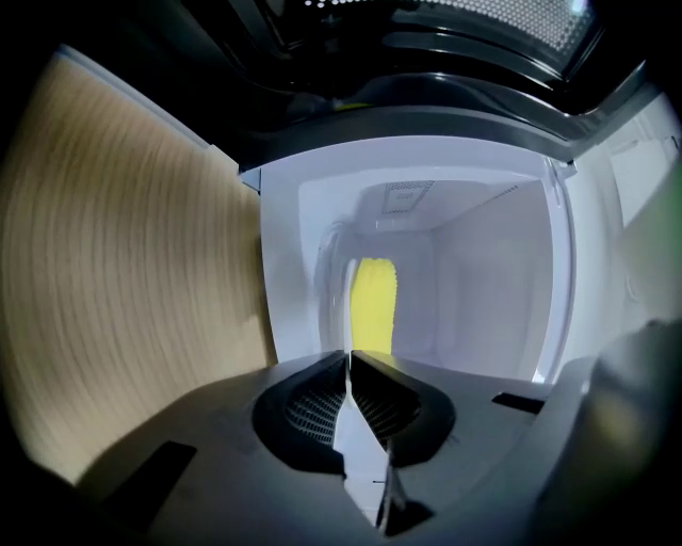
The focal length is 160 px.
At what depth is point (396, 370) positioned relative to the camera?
70 mm

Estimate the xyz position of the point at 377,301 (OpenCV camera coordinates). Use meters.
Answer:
(0.029, 0.025, 0.131)

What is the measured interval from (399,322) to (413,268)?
0.382 ft

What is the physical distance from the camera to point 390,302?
13.2 centimetres

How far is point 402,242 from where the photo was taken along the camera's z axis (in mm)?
298

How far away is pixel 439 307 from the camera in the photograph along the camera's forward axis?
0.977ft

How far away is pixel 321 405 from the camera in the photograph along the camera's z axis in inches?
3.17

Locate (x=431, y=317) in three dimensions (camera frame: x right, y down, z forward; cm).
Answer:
(18.7, 9.8, 31.2)

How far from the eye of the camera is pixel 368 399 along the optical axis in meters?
0.082

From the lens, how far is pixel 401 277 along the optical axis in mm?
306

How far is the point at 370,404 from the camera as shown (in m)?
0.080

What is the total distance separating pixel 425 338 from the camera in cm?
31.8

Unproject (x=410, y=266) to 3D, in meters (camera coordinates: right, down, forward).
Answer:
(0.133, -0.011, 0.303)

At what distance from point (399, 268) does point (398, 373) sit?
0.257 m

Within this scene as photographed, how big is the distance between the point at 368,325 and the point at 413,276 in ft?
0.707
